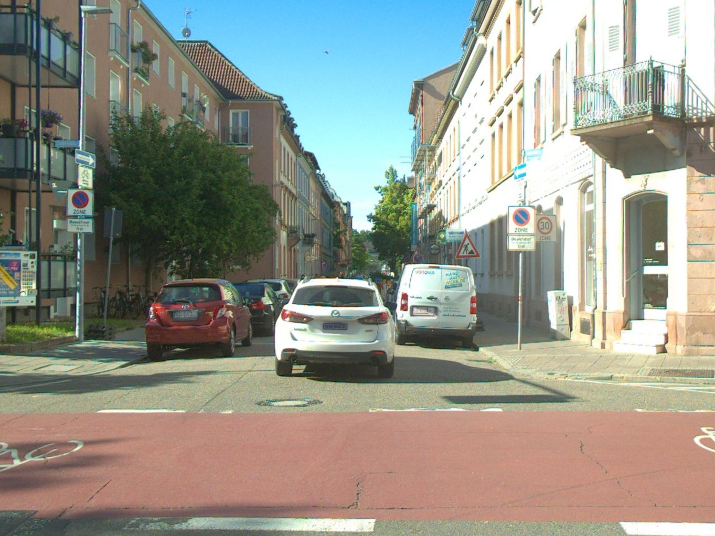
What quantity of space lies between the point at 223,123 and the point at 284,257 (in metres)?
12.2

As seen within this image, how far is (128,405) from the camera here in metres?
10.0

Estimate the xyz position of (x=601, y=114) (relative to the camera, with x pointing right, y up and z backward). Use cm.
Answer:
(504, 302, -1718)

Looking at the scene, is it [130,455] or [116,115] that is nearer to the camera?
[130,455]

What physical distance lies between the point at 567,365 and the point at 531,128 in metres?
12.3

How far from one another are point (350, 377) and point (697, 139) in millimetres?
8018

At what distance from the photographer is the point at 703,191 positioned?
15.4 metres

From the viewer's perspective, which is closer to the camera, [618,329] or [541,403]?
[541,403]

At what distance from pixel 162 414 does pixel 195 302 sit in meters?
7.66

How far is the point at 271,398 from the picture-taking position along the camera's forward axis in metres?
10.6

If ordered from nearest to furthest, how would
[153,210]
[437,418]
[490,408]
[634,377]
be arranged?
[437,418]
[490,408]
[634,377]
[153,210]

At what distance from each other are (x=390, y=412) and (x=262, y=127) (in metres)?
48.2

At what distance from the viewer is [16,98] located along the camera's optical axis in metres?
24.4

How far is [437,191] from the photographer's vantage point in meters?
64.6

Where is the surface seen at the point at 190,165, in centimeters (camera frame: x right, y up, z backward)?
(-623, 364, -3227)

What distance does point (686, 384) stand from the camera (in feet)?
39.4

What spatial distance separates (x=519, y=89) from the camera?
92.8 feet

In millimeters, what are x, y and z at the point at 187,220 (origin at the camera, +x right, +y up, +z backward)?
(-5751, 1533, -29307)

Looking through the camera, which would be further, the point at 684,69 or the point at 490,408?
the point at 684,69

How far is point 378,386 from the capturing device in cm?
1177

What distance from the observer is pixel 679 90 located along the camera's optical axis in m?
15.6

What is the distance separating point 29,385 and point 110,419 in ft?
14.1

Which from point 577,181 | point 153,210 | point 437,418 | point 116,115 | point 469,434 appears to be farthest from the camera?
point 116,115
